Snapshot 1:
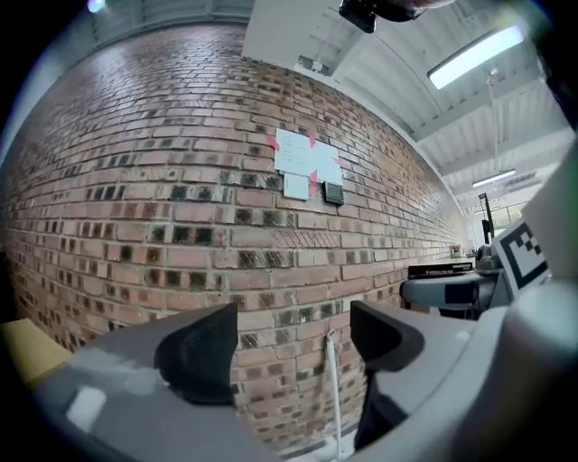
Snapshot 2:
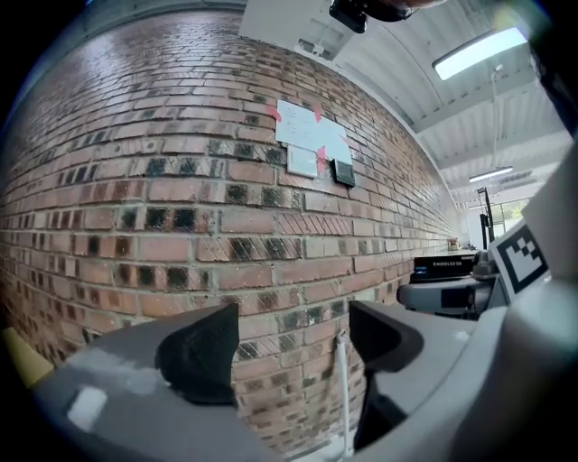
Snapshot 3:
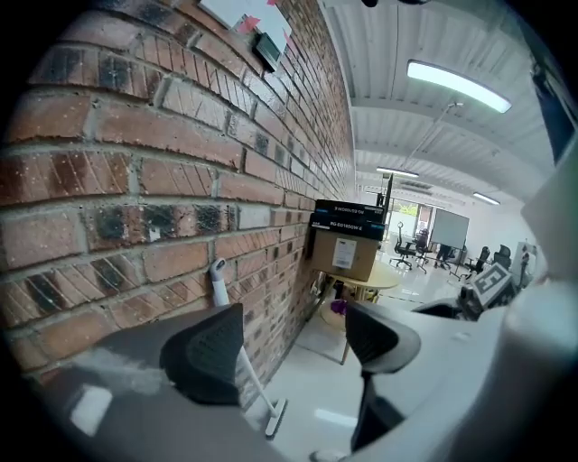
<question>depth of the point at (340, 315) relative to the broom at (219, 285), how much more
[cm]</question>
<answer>71.3</answer>
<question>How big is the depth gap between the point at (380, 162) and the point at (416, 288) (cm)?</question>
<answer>128.0</answer>
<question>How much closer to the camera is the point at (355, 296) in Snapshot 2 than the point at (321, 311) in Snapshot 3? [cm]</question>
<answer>61.1</answer>
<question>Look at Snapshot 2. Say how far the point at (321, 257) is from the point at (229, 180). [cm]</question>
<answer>29.2</answer>
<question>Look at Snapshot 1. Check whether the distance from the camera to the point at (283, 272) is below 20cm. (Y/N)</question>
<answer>N.</answer>
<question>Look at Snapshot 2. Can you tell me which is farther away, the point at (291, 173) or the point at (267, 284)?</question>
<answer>point at (291, 173)</answer>
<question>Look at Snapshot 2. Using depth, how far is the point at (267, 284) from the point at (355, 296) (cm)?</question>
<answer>28.7</answer>
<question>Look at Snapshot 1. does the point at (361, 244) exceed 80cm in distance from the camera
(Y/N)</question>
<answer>N.</answer>
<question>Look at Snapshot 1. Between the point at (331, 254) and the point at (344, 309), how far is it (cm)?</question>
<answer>21.1</answer>
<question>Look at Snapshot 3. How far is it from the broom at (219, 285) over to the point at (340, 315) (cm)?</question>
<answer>101.7</answer>
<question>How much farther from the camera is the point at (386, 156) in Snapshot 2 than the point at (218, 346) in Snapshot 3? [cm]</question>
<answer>54.1</answer>
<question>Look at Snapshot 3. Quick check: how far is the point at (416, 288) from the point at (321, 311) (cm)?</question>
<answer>254.3</answer>
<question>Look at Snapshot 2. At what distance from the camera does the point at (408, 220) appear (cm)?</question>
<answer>62.6</answer>
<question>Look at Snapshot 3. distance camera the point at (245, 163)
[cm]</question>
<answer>25.4</answer>
